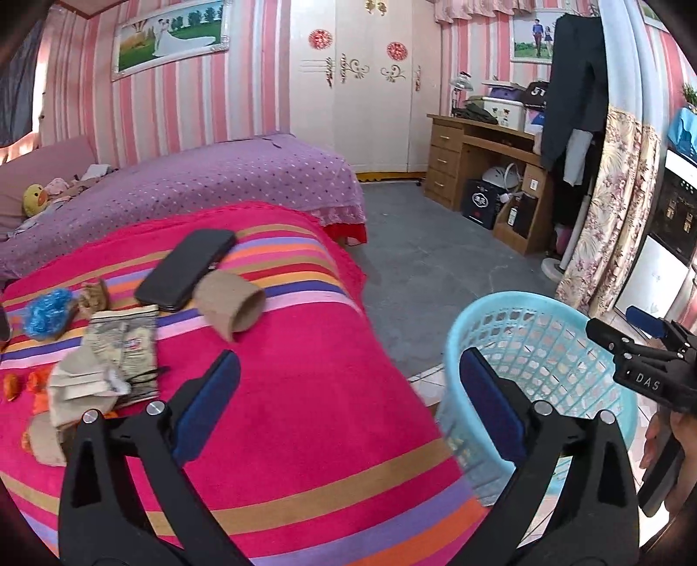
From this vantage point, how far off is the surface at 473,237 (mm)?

1567 millimetres.

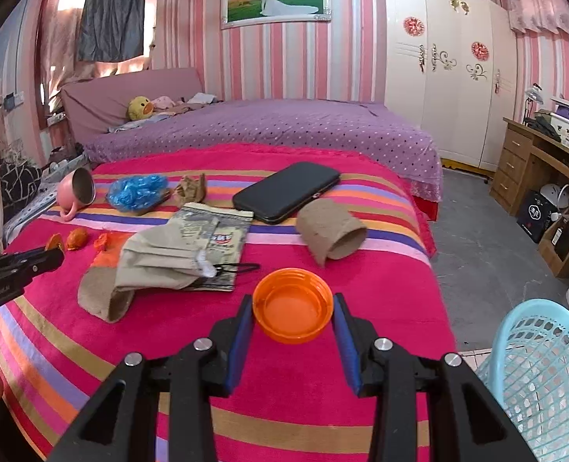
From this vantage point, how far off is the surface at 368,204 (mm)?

298 millimetres.

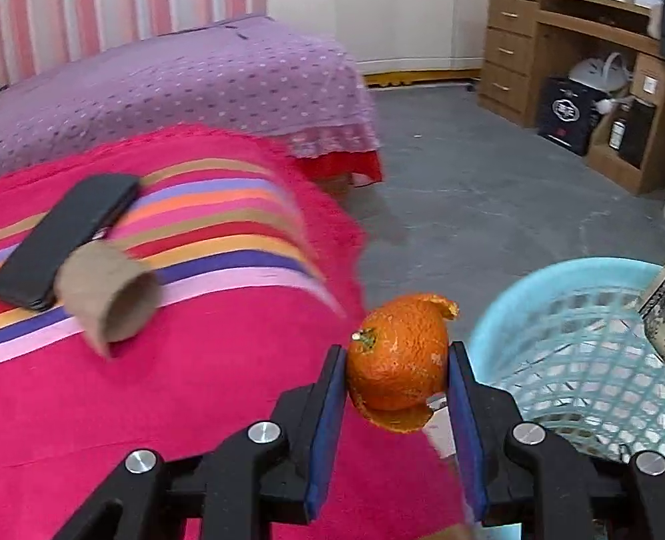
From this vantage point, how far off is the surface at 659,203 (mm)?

1206 millimetres.

